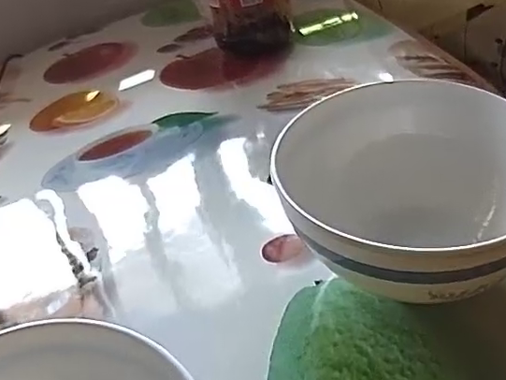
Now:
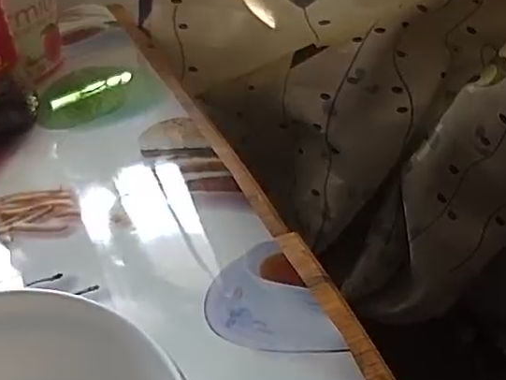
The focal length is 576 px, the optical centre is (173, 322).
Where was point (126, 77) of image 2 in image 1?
[355, 15]
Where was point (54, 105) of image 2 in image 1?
[303, 32]
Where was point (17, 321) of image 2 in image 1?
[413, 96]
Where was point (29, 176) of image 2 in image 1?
[310, 71]
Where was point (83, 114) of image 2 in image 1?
[333, 37]
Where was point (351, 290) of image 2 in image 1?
out of view
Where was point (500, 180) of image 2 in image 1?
out of view
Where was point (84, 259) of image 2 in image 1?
hidden
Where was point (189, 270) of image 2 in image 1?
hidden
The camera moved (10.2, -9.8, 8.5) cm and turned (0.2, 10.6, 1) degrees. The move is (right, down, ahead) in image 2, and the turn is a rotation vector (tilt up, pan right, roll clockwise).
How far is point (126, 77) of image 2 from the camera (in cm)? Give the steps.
Same point in image 1: (355, 15)
Lens distortion: too large to triangulate
Depth by eye: about 36.4 cm
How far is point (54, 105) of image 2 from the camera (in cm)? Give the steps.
Same point in image 1: (303, 32)
Lens distortion: too large to triangulate
Depth by eye: about 35.4 cm
